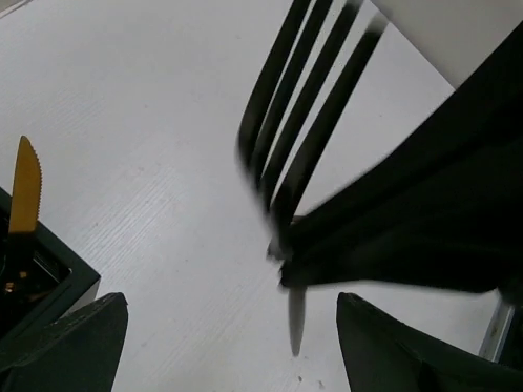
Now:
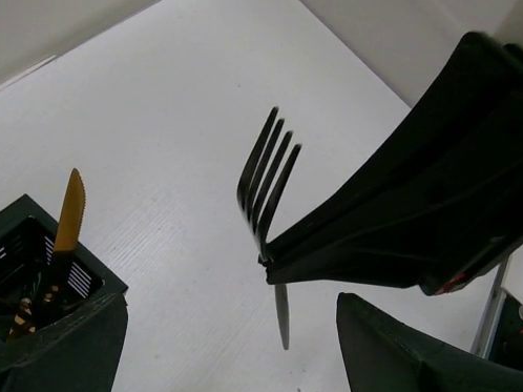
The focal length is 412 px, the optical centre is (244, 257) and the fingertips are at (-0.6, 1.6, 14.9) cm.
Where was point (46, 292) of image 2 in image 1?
[7, 281]
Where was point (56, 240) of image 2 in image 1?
[10, 220]
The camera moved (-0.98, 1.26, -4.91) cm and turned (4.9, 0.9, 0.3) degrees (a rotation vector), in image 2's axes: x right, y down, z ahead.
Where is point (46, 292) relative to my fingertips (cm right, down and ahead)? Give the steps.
Same point in image 1: (7, 281)
Lens distortion: small
Corrected for the turn = (7, 281) rotated by (-4.9, -0.9, -0.3) degrees = (-4, 318)
Parallax in x = -4 - 46 = -50 px
Pixels from centre = -4 - 244 = -248 px
Depth = (focal length * move right - pixels from centre * move ahead) / parallax = (412 * (-0.98) - (-248) * (-4.91)) / (-50) = (-403.76 - 1217.68) / (-50) = -1621.44 / (-50) = 32.4 cm
Right of the camera = (x - centre x) * depth / focal length = (46 - 244) * 32.4 / 412 = -15.6 cm
Down from the camera = (y - centre y) * depth / focal length = (292 - 257) * 32.4 / 412 = 2.8 cm
From the fingertips = (right, down, depth) - fingertips = (-15.6, 2.8, 32.4) - (-0.6, 1.6, 14.9) = (-15.0, 1.2, 17.5) cm
If I closed now, would that point be between the fingertips? no
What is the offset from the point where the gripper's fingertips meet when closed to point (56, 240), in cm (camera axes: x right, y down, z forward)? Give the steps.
Same point in image 1: (10, 220)
Lens distortion: small
Corrected for the turn = (10, 220) rotated by (-4.9, -0.9, -0.3) degrees = (2, 256)
Parallax in x = 2 - 56 = -54 px
Pixels from centre = 2 - 244 = -242 px
Depth = (focal length * move right - pixels from centre * move ahead) / parallax = (412 * (-0.98) - (-242) * (-4.91)) / (-54) = (-403.76 - 1188.22) / (-54) = -1591.98 / (-54) = 29.5 cm
Right of the camera = (x - centre x) * depth / focal length = (56 - 244) * 29.5 / 412 = -13.5 cm
Down from the camera = (y - centre y) * depth / focal length = (240 - 257) * 29.5 / 412 = -1.2 cm
From the fingertips = (right, down, depth) - fingertips = (-13.5, -1.2, 29.5) - (-0.6, 1.6, 14.9) = (-12.9, -2.8, 14.6) cm
If I closed now, would that point be between the fingertips? no
